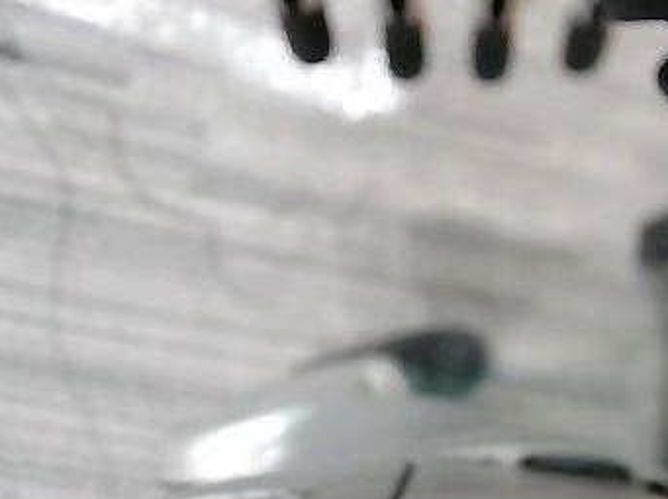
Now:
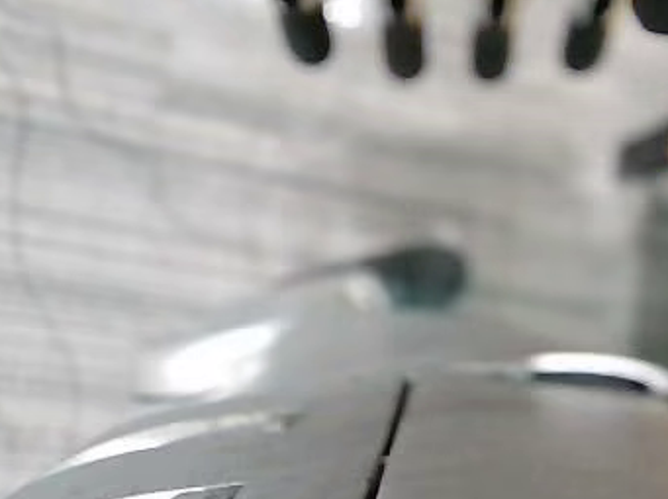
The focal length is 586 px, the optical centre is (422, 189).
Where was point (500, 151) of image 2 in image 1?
[522, 234]
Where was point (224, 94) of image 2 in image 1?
[254, 181]
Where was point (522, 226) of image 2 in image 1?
[545, 310]
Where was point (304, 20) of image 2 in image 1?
on the gripper
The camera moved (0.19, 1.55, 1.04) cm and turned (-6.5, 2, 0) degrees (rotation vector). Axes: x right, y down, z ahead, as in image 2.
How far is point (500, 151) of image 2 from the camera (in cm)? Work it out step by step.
Match in image 1: (522, 234)
Lens distortion: small
With the camera's turn undone = (522, 234) rotated by (6.5, -2, 0) degrees = (501, 167)
Shift in y = 167 − 151 = 16 px
Pixels from centre = 167 − 189 = -22 px
Depth = (focal length × move down − pixels from centre × move ahead) ÷ shift = (586 × 1.55 − (-22) × 1.04) ÷ 16 = (908.3 − (-22.88)) ÷ 16 = 931.18 ÷ 16 = 58.2 cm
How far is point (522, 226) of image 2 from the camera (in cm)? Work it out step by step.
Match in image 1: (545, 310)
Lens distortion: small
With the camera's turn undone = (545, 310) rotated by (6.5, -2, 0) degrees = (522, 241)
Shift in y = 241 − 226 = 15 px
Pixels from centre = 241 − 189 = 52 px
Depth = (focal length × move down − pixels from centre × move ahead) ÷ shift = (586 × 1.55 − 52 × 1.04) ÷ 15 = (908.3 − 54.08) ÷ 15 = 854.22 ÷ 15 = 56.9 cm
